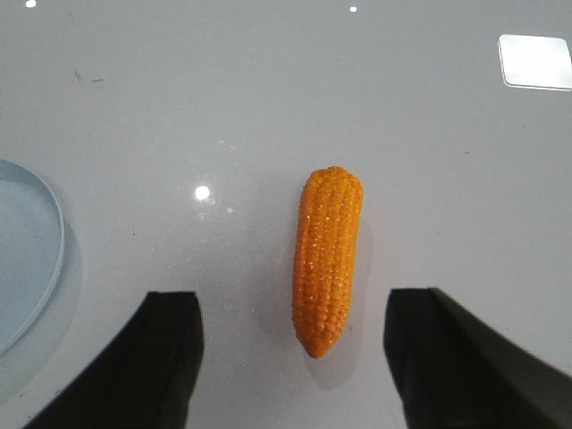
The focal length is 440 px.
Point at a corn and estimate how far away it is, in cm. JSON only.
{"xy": [332, 194], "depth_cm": 31.2}
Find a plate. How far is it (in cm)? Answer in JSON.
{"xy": [30, 214], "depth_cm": 35.8}
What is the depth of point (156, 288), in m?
0.326
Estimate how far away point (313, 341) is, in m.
0.281
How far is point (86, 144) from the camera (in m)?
0.391
